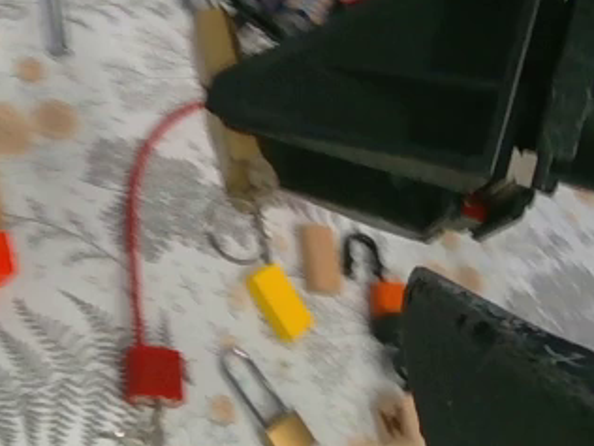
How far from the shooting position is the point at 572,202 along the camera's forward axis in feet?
2.79

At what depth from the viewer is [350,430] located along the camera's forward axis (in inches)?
22.13

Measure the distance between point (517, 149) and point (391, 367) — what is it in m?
0.40

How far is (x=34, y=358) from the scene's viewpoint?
0.44 meters

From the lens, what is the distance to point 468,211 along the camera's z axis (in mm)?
263

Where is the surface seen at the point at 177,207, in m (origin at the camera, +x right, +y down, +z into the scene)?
(-0.082, -0.010, 0.544)

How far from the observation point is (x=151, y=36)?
59.2 cm

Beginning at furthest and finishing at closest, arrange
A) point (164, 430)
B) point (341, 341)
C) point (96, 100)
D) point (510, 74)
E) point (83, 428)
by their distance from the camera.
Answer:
point (341, 341), point (96, 100), point (164, 430), point (83, 428), point (510, 74)

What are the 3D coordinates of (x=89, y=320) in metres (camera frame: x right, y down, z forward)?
(-0.124, 0.058, 0.471)

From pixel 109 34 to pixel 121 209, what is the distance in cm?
14.0

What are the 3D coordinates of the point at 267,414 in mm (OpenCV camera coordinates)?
(-21, 121, 524)

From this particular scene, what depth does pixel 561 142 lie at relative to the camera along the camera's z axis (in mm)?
227

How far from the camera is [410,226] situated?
0.30 metres

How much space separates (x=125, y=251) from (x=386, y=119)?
0.31m

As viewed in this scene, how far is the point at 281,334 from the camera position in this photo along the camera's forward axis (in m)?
0.55

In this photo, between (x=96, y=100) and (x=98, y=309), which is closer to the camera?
(x=98, y=309)

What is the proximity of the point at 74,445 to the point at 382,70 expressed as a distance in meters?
0.30

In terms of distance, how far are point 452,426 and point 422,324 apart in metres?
0.02

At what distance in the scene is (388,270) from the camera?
0.65m

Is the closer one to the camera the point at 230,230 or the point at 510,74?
the point at 510,74

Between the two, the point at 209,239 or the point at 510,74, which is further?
the point at 209,239

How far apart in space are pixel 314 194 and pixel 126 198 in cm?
25.7

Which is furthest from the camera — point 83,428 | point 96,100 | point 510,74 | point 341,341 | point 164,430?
point 341,341
